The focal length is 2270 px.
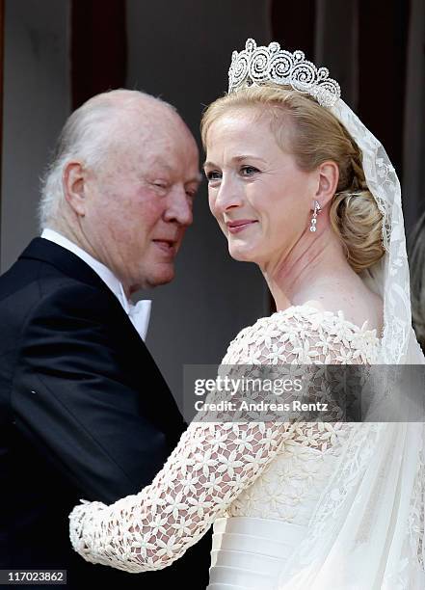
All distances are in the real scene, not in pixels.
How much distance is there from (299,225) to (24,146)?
12.4 ft

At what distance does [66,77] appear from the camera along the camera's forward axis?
866cm

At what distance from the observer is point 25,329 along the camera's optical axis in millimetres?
5410

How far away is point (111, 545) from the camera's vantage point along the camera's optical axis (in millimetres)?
4645

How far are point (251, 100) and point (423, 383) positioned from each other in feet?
2.44

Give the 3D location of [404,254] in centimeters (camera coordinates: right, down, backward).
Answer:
(41, -9, -487)

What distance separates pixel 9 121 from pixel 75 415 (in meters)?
3.54

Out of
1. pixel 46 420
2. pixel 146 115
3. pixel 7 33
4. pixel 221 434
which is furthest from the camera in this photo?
pixel 7 33

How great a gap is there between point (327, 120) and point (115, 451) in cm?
87

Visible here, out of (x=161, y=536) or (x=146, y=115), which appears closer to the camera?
(x=161, y=536)

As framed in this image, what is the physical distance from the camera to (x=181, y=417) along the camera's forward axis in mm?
5793

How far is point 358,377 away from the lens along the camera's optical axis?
4.62 metres

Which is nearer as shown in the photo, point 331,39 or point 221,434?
point 221,434

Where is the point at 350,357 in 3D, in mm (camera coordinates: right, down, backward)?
(274, 124, -4523)

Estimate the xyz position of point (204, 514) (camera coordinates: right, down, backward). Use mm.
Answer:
(-15, 433, -4484)

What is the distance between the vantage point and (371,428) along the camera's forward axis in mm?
4656

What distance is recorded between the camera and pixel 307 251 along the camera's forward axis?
4.98 m

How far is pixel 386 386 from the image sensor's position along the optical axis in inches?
185

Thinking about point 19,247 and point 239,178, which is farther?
point 19,247

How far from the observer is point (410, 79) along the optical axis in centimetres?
884

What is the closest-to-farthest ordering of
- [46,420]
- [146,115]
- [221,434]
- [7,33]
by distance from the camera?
[221,434]
[46,420]
[146,115]
[7,33]

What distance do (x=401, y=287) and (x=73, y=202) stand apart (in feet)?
5.52

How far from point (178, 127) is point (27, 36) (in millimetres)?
2049
